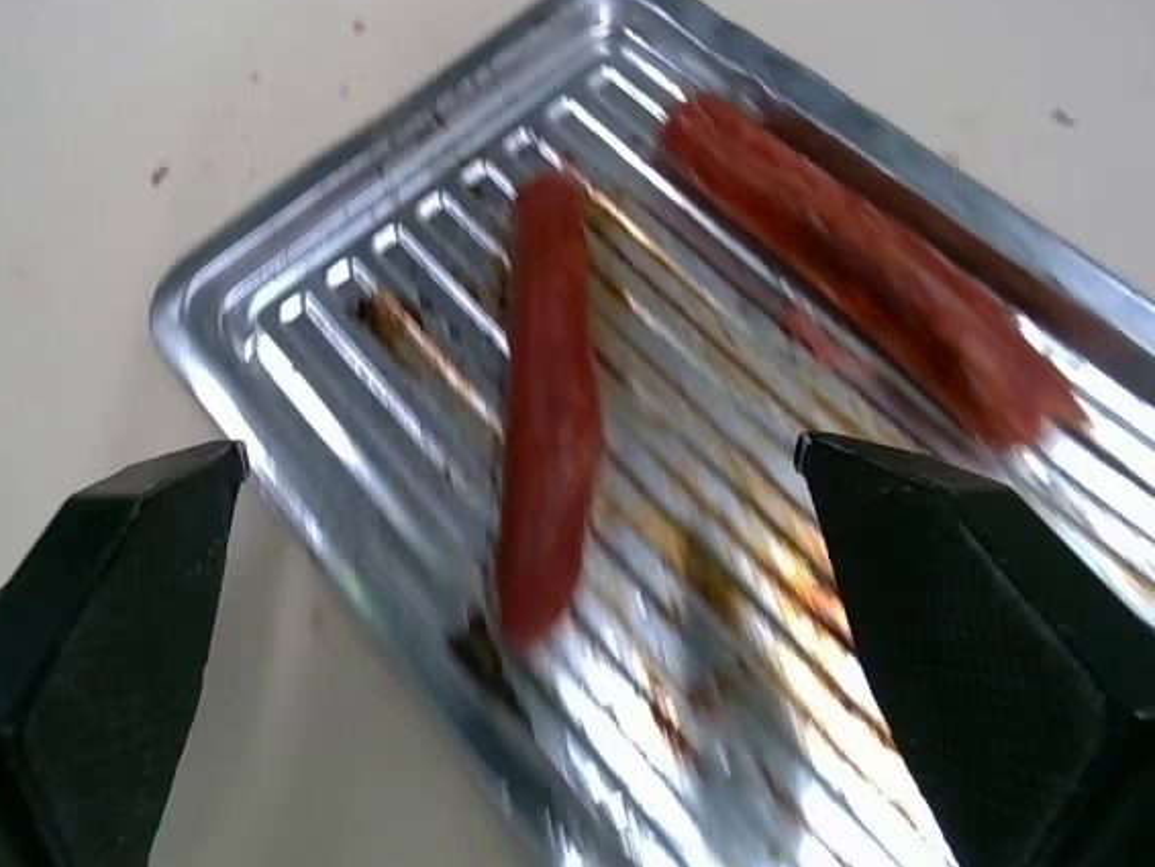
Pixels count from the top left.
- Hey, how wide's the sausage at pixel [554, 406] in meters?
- 0.017 meters
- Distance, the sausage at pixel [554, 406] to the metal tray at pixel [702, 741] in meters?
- 0.061 meters
